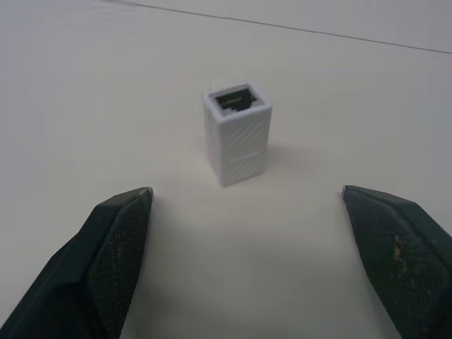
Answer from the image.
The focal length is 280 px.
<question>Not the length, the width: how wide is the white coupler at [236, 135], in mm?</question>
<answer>about 24 mm</answer>
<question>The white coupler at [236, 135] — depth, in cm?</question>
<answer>about 9.6 cm</answer>
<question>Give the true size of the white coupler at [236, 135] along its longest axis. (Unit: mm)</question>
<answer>about 37 mm</answer>
